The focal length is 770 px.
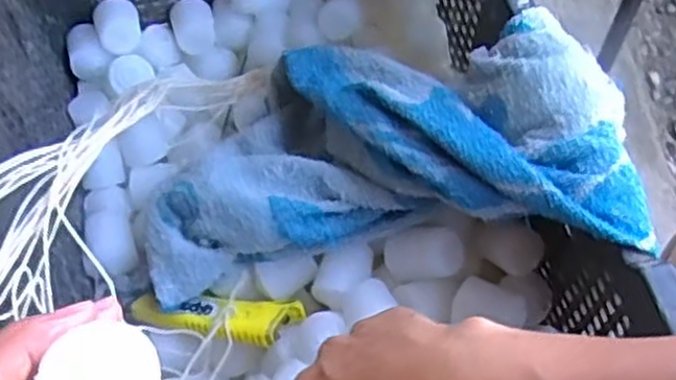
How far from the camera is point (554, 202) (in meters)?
0.416

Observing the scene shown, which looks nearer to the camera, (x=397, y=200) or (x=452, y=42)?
(x=397, y=200)

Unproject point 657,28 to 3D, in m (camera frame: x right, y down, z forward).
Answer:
(0.532, -0.268, 1.225)

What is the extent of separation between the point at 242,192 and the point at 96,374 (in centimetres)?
30.1

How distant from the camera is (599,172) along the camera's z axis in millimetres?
415

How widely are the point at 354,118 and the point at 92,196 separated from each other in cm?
26.5

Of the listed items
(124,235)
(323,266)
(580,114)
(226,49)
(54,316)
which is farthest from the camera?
(226,49)

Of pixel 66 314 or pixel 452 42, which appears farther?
pixel 452 42

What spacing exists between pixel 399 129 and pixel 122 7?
0.329 metres

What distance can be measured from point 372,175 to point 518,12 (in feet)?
0.477

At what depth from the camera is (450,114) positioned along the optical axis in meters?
0.472

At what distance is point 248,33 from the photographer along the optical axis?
28.18 inches

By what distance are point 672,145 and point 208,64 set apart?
2.450 ft

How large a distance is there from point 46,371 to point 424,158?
28.3 cm

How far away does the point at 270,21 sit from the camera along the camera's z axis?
706 mm

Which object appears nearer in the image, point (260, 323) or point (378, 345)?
point (378, 345)

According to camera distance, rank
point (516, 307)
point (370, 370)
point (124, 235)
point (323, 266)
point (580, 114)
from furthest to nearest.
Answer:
point (124, 235) > point (323, 266) > point (516, 307) > point (580, 114) > point (370, 370)

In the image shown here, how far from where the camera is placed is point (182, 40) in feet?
2.344

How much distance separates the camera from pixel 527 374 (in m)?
0.326

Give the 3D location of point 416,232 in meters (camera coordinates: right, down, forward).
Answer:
(0.055, 0.029, 0.532)

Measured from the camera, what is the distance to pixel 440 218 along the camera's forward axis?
0.528 meters

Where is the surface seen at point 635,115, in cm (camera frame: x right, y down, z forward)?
(45.9, -11.5, 114.3)

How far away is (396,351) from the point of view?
1.210 ft
